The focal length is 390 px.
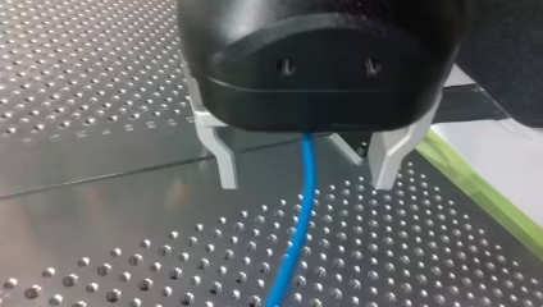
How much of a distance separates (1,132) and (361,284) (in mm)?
307

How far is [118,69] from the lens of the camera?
0.415 m

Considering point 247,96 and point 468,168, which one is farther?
point 468,168

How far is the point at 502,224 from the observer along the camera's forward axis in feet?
1.334

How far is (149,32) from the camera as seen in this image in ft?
1.612

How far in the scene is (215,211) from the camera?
0.312m

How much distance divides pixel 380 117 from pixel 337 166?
0.311m

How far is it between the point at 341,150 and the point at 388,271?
0.150 metres

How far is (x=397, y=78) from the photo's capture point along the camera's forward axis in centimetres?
8.2

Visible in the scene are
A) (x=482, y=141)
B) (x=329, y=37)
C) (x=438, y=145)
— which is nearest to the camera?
(x=329, y=37)

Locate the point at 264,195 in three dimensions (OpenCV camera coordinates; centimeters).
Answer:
(-1.0, 2.6, 34.1)

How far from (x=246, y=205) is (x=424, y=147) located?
0.254 m

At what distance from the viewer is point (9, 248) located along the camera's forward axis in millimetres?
244

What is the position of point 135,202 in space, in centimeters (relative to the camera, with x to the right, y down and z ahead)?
(-10.7, 2.8, 29.7)

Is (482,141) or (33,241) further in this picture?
(482,141)

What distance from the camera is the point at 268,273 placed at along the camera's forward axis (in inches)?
11.20

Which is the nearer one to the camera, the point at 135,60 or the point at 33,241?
the point at 33,241

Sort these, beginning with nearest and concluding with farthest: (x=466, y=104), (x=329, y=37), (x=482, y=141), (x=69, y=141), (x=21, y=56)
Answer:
(x=329, y=37) < (x=69, y=141) < (x=21, y=56) < (x=482, y=141) < (x=466, y=104)

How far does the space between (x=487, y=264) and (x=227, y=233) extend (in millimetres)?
241

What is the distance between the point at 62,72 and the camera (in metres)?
0.385

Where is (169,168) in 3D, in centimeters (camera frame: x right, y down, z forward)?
(-9.1, 0.2, 33.3)

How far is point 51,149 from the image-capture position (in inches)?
12.26

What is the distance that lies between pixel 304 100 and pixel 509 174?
1.588ft
